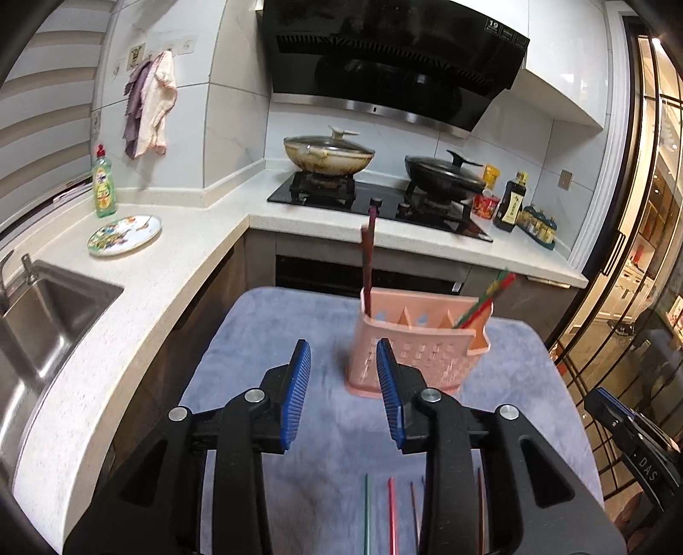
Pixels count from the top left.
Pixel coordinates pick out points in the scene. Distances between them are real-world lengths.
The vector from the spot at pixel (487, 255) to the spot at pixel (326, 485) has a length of 28.5 in.
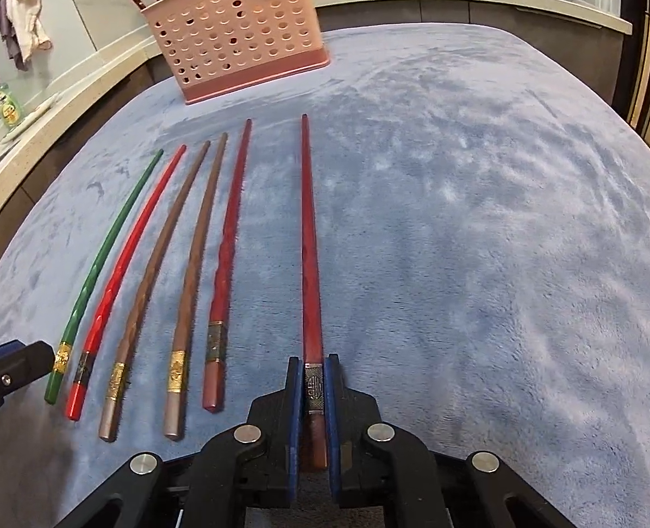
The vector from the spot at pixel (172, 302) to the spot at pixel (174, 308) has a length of 0.2 in.
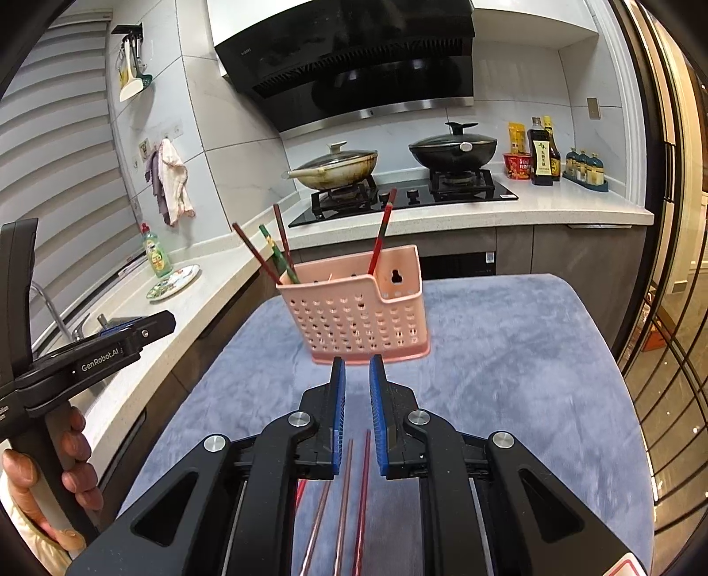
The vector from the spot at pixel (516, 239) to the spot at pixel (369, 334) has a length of 22.5 in.
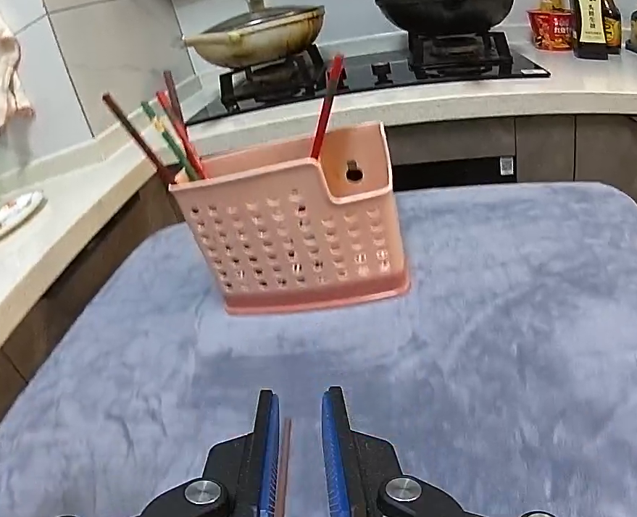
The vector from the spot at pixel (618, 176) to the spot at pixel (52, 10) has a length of 45.8 in.
